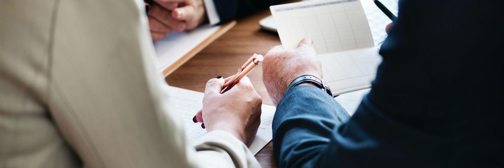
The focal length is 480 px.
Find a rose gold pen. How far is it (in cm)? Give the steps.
Location: (243, 71)
Endpoints: (221, 93), (260, 55)
Size in the image = √((260 − 221)² + (93 − 55)²) = 54 px
Physical size ≈ 9.0 cm
Distance from the camera = focal length × physical size / size in the image = 480 × 9.0 / 54 = 80.0 cm
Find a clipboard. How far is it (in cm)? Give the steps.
Location: (184, 41)
Endpoints: (159, 60), (235, 20)
Size in the image = √((235 − 159)² + (60 − 20)²) = 86 px
Physical size ≈ 19.0 cm
Distance from the camera = focal length × physical size / size in the image = 480 × 19.0 / 86 = 106.0 cm
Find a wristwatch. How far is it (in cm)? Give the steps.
Location: (311, 81)
Endpoints: (292, 81), (328, 86)
Size in the image = √((328 − 292)² + (86 − 81)²) = 36 px
Physical size ≈ 5.8 cm
Distance from the camera = focal length × physical size / size in the image = 480 × 5.8 / 36 = 77.3 cm
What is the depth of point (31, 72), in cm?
43.0
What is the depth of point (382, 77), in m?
0.514
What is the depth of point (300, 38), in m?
0.942
